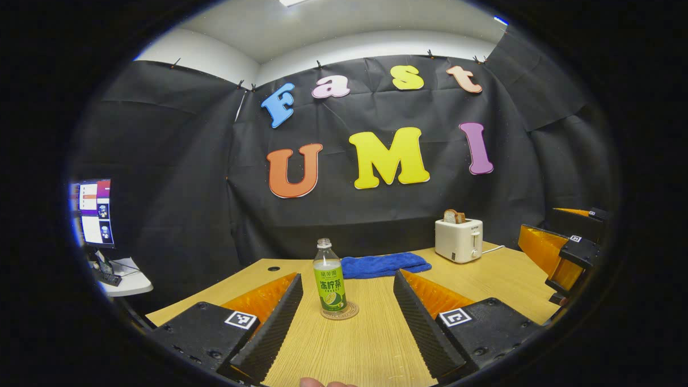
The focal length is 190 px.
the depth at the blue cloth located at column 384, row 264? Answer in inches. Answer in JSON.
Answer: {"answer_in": 22.1}
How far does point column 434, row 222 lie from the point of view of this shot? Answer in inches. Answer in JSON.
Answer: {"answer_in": 27.2}
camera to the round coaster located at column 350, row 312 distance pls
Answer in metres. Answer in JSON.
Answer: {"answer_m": 0.315}
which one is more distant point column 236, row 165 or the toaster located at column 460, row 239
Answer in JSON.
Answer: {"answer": "point column 236, row 165"}
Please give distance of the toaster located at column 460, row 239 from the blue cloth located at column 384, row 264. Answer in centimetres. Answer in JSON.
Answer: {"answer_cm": 26.9}
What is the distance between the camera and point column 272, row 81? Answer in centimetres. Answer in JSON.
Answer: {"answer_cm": 101.7}
